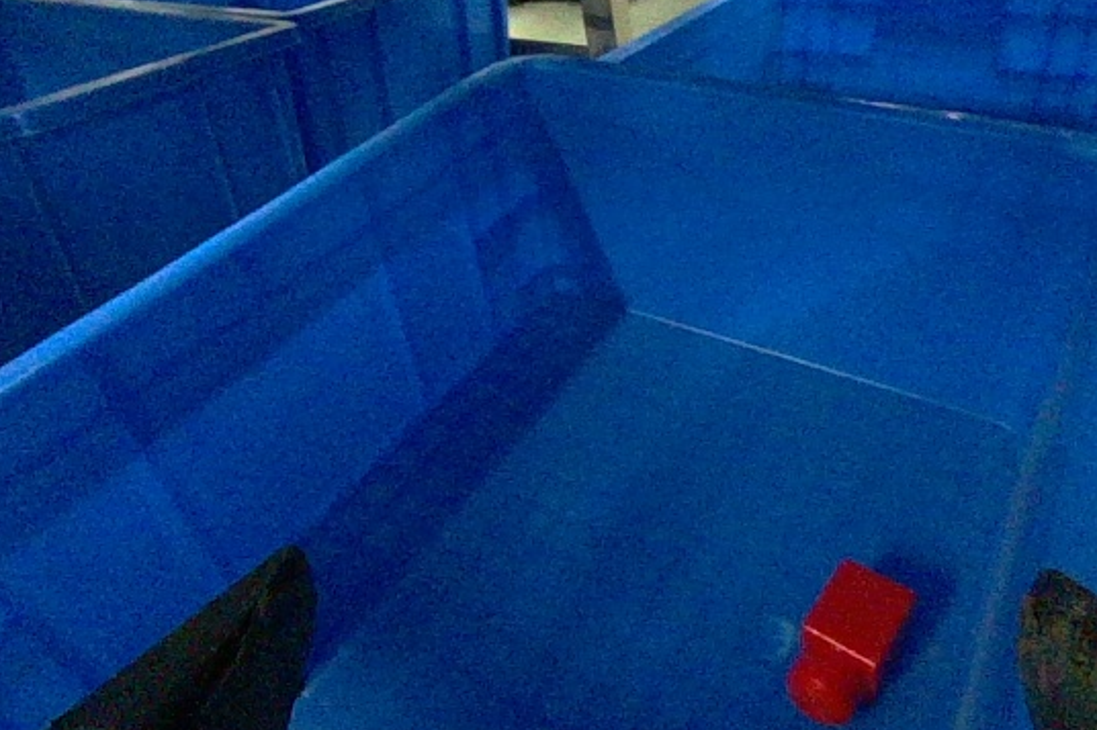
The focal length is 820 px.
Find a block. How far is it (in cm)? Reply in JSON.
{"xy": [852, 636], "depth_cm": 30.1}
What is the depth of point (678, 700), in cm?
33.2
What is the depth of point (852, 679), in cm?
30.3
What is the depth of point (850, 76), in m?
0.81
